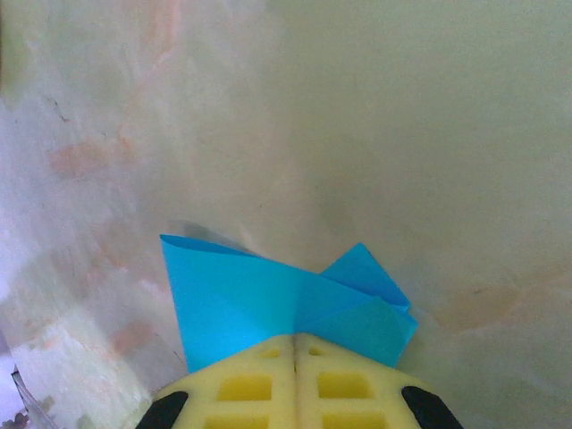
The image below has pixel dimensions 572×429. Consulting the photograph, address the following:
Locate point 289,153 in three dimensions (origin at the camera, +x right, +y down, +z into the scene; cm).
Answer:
(0.0, -1.4, 7.8)

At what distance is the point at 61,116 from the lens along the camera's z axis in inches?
5.91

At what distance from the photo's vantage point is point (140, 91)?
107mm

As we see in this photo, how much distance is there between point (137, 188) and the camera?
4.95 inches

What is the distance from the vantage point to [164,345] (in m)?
0.152

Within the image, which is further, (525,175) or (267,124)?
(267,124)

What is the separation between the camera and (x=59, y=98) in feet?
0.478

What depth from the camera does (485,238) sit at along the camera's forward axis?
0.057 m

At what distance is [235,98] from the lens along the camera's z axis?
83mm

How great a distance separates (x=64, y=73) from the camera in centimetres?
13.6

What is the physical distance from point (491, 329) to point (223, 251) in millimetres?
66

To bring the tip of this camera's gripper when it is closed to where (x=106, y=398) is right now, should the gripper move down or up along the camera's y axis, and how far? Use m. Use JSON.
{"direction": "down", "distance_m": 0.093}

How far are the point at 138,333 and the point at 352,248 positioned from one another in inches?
5.42

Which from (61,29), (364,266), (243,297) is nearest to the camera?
(364,266)

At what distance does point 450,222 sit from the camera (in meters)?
0.060

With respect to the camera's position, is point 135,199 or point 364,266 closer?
point 364,266

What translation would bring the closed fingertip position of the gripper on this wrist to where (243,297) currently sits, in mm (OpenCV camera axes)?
(-14, -14, 3)

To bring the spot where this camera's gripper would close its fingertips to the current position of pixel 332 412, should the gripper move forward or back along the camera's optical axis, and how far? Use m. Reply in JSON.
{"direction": "back", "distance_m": 0.035}

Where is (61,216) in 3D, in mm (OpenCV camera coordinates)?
(-125, 1, 190)

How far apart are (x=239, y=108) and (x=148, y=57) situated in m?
0.039

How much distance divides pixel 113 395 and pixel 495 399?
243 mm

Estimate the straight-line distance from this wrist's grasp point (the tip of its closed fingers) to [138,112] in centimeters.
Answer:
8.8

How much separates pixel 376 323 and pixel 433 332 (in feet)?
0.036

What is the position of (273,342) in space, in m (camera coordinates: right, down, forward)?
(-0.004, 0.031, 0.084)

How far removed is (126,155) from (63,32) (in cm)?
5.3

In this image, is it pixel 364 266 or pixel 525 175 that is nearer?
pixel 525 175

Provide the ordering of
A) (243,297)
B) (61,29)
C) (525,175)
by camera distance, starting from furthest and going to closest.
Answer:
(61,29) > (243,297) > (525,175)
